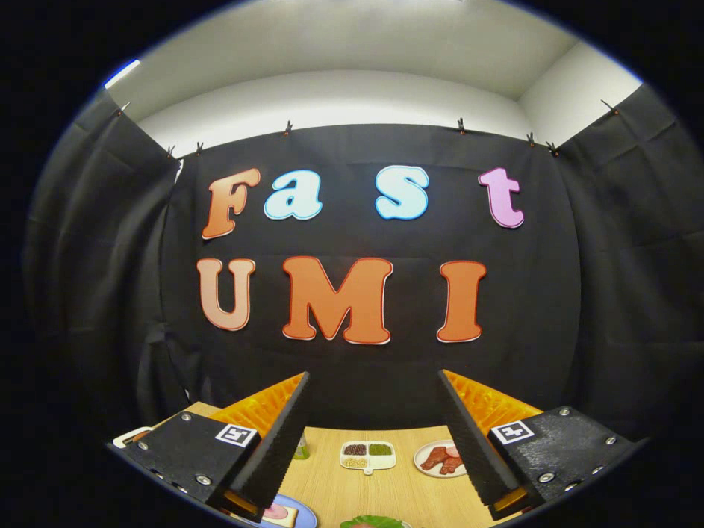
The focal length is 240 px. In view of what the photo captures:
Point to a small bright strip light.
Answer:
(122, 73)

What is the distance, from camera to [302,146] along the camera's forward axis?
0.898 meters

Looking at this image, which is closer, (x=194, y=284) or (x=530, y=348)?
(x=530, y=348)

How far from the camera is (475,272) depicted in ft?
2.372

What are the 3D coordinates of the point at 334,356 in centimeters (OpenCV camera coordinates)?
(-6.4, 34.5, 74.8)

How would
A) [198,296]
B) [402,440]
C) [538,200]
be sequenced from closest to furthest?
[402,440]
[538,200]
[198,296]

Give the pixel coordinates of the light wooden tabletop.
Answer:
(369,493)

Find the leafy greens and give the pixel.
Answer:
(390, 525)

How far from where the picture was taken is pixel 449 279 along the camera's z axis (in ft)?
2.395

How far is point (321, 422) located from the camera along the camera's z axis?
717 mm

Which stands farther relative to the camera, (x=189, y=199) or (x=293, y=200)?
(x=189, y=199)

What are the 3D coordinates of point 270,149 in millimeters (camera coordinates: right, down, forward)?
(-367, -572, 924)

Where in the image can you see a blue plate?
(306, 516)

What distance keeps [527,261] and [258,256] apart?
0.964 metres

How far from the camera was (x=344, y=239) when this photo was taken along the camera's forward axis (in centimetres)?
79.7

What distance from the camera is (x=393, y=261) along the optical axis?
76.2 centimetres

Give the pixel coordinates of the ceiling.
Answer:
(369,42)

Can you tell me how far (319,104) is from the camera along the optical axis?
1197 millimetres

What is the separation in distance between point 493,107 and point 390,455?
7.082 feet

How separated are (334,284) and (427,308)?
0.306 meters

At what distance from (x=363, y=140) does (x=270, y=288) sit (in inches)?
28.84

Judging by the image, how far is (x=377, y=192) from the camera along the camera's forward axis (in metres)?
0.810

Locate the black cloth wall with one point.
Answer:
(601, 295)
